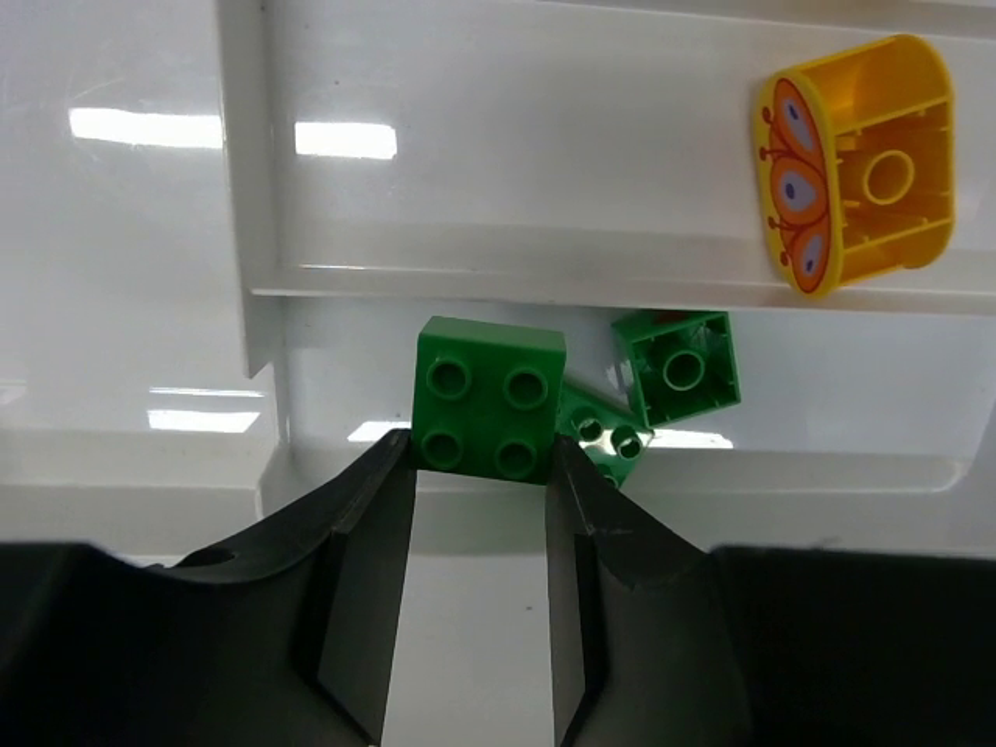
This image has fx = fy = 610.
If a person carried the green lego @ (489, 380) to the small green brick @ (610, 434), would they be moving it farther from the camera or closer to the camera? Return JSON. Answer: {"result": "farther"}
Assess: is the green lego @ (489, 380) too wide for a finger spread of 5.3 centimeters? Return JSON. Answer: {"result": false}
